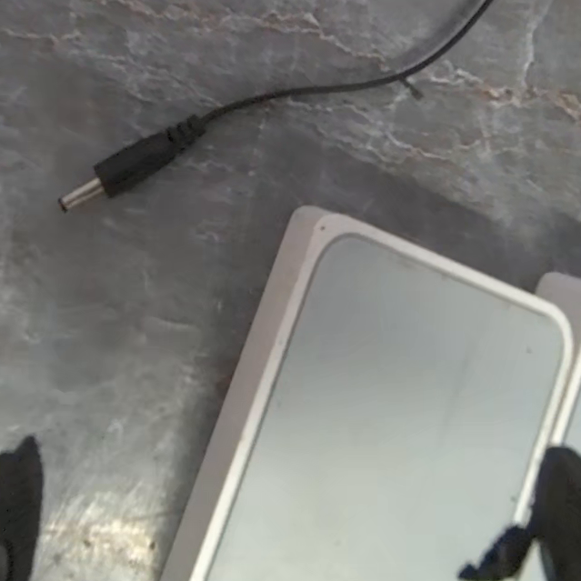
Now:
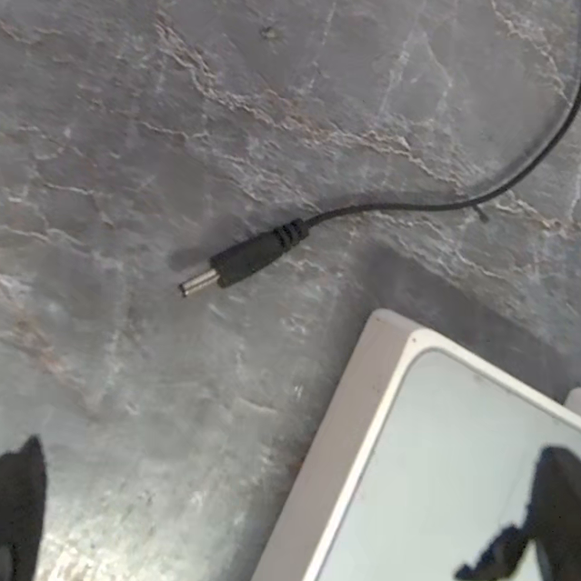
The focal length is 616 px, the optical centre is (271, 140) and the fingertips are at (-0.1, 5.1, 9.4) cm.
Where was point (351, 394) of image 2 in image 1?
[271, 299]
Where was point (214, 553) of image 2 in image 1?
[141, 481]
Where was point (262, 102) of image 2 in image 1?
out of view
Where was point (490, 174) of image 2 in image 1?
[419, 43]
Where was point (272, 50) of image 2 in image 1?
out of view
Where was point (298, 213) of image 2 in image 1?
[194, 109]
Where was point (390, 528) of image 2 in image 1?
[318, 441]
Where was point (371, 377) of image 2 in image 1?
[286, 276]
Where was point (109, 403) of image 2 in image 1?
[4, 334]
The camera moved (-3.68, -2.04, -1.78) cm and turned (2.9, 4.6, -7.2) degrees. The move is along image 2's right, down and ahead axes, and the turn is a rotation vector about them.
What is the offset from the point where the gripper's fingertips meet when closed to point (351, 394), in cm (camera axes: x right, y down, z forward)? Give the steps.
Same point in image 1: (271, 299)
Lens distortion: small
With the camera's turn undone = (271, 299) rotated by (-2.9, -4.6, 7.2) degrees = (199, 329)
Parallax in x = 199 - 351 = -152 px
Pixels from centre = 199 - 271 = -72 px
Depth = (focal length × move right - pixels from centre × move ahead) / parallax = (616 × (-3.68) - (-72) × (-1.78)) / (-152) = (-2266.88 - 128.16) / (-152) = -2395.04 / (-152) = 15.8 cm
Right of the camera ≈ 2.0 cm
Down from the camera ≈ 6.1 cm
Offset = (right, down, depth) - fingertips = (2.0, 6.1, 15.8) - (-0.1, 5.1, 9.4) = (2.1, 1.0, 6.4) cm
Is that point where the fingertips would close? no
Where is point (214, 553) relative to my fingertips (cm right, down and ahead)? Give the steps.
Same point in image 1: (141, 481)
Lens distortion: small
With the camera's turn undone = (141, 481) rotated by (-2.9, -4.6, 7.2) degrees = (37, 508)
Parallax in x = 37 - 214 = -177 px
Pixels from centre = 37 - 271 = -234 px
Depth = (focal length × move right - pixels from centre × move ahead) / parallax = (616 × (-3.68) - (-234) × (-1.78)) / (-177) = (-2266.88 - 416.52) / (-177) = -2683.4 / (-177) = 15.2 cm
Right of the camera ≈ -1.4 cm
Down from the camera ≈ 9.6 cm
Offset = (right, down, depth) - fingertips = (-1.4, 9.6, 15.2) - (-0.1, 5.1, 9.4) = (-1.3, 4.5, 5.8) cm
Is that point where the fingertips would close? no
